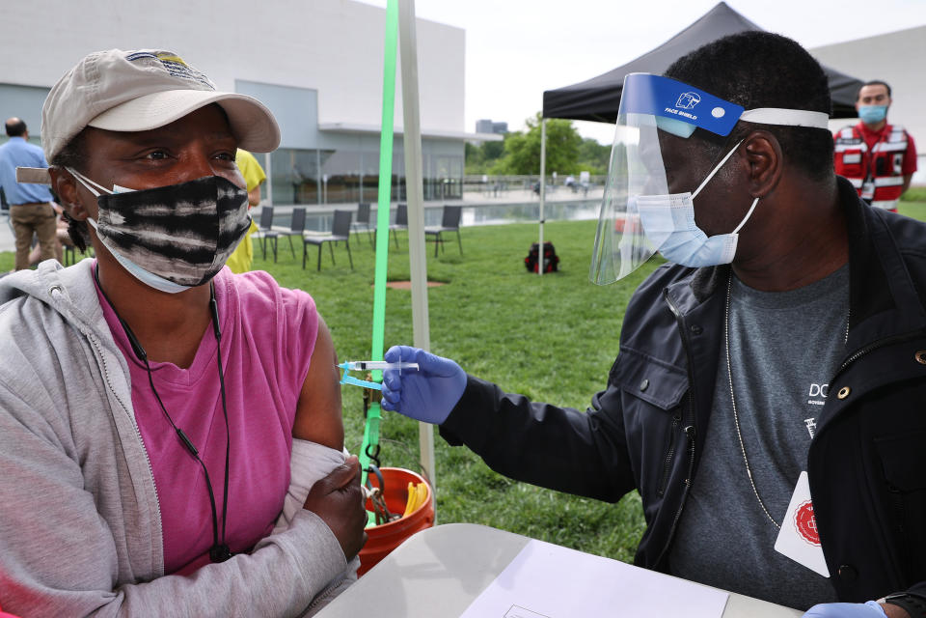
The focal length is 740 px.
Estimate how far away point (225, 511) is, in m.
0.734
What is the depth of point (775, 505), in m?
0.772
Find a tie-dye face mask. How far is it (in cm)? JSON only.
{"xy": [171, 229], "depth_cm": 73.8}
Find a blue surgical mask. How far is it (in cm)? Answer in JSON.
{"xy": [684, 228], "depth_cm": 81.2}
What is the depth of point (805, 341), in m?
0.789
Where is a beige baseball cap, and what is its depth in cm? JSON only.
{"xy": [144, 99], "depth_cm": 70.7}
